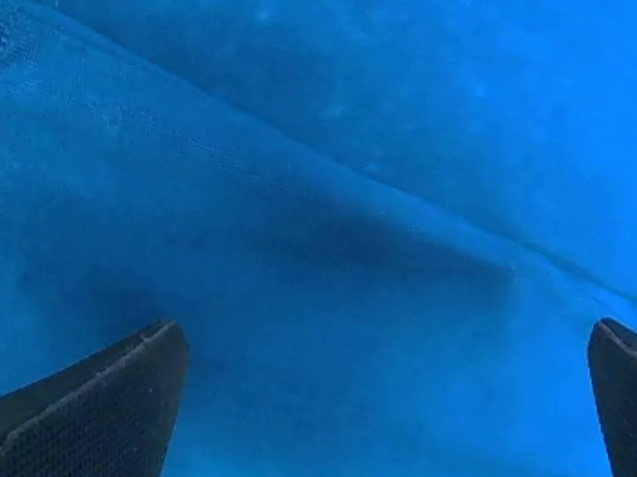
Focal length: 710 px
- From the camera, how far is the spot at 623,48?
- 16.8 centimetres
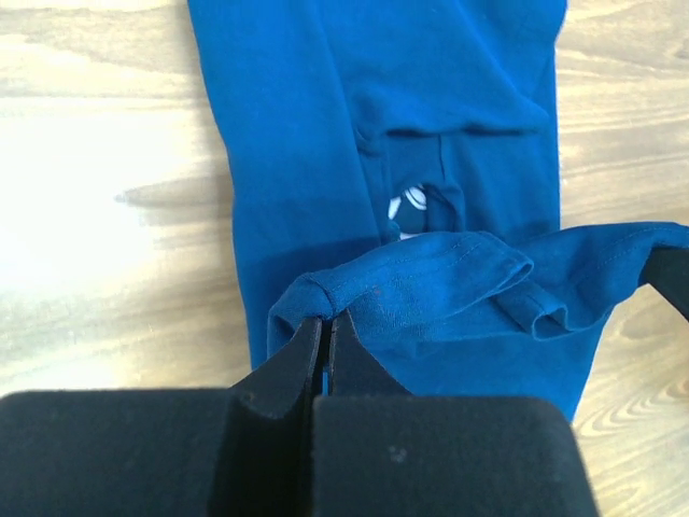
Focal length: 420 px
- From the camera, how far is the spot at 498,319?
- 17.0 centimetres
